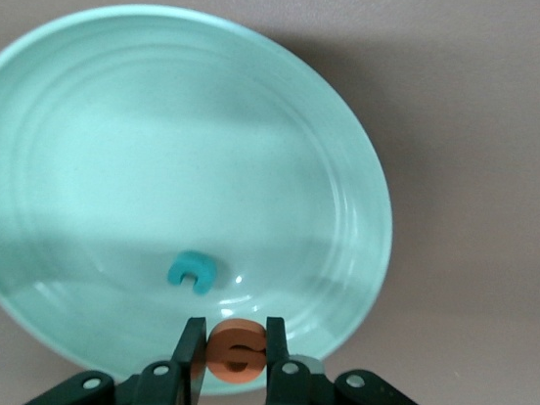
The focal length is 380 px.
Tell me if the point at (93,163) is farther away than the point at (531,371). No
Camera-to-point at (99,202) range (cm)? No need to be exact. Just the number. 19
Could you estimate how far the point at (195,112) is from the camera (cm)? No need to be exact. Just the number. 16
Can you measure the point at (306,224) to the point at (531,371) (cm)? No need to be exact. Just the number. 17
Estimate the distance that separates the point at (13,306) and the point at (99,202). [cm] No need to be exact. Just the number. 7
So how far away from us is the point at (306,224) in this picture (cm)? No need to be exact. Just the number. 18
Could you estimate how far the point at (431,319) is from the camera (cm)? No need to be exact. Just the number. 22
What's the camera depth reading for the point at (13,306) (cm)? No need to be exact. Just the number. 19
